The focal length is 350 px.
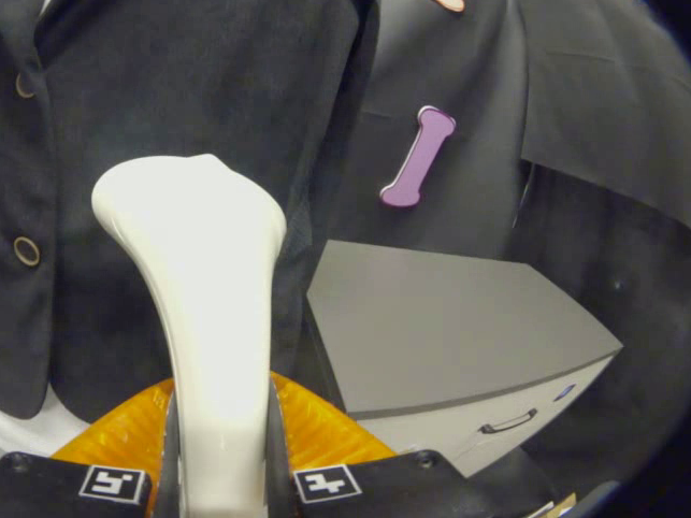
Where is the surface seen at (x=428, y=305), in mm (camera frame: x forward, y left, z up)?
(365, -92, -57)

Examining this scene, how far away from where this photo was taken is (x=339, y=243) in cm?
47.4

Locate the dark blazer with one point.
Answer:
(133, 118)

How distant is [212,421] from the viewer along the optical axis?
9.9cm

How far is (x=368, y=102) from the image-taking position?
689mm

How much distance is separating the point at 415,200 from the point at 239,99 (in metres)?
0.773

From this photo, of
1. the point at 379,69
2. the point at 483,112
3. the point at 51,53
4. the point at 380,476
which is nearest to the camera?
the point at 380,476

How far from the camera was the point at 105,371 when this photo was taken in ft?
0.624

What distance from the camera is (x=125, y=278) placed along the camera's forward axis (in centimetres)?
18.3

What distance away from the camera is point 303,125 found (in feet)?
0.674

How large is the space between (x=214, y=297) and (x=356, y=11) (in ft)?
0.809

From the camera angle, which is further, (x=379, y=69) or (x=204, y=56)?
(x=379, y=69)

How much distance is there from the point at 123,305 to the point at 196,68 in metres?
0.180

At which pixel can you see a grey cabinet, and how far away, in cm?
(456,333), 32.3 cm

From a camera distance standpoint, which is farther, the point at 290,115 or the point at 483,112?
the point at 483,112

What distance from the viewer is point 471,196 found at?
3.034 ft

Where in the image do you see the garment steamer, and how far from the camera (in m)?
(198,301), 0.115 m

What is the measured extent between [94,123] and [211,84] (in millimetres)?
75

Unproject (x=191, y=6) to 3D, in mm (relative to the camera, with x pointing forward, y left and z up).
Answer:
(142, 76, 180)

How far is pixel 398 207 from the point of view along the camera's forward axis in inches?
35.41
